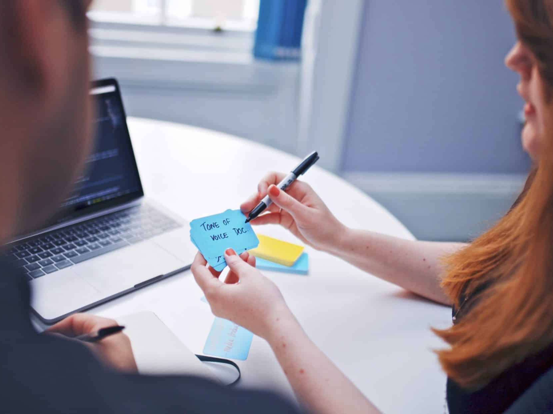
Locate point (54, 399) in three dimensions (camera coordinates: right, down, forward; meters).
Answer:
(-0.13, 0.11, 0.29)

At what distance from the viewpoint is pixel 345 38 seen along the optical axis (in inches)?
79.2

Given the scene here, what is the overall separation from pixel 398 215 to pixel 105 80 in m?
1.78

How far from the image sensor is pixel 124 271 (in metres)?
0.85

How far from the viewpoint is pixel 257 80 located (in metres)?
2.15

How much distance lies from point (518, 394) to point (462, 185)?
1958 millimetres

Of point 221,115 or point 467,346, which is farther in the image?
point 221,115

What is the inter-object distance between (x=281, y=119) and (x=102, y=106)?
1.30 meters

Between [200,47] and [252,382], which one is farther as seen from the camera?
[200,47]

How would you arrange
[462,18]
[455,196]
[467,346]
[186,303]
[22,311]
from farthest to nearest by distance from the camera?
[455,196] → [462,18] → [186,303] → [467,346] → [22,311]

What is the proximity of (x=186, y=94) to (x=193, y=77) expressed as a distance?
0.28 ft

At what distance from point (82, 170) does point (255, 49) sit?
1.30 meters

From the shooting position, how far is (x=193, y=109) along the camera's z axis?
218cm

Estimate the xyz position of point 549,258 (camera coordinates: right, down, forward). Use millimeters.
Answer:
(334, 63, 605)

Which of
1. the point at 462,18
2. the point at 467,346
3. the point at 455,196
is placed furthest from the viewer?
the point at 455,196

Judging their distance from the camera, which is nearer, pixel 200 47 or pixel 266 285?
pixel 266 285

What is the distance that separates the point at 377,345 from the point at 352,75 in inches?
61.2

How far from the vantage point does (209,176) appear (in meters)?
1.28

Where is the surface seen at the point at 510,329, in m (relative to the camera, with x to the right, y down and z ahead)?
(0.29, 0.15, 0.62)

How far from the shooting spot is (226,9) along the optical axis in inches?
88.1

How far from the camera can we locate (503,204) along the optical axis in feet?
8.36

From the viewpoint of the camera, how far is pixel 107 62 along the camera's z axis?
2.02 m

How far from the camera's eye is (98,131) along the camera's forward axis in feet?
3.34
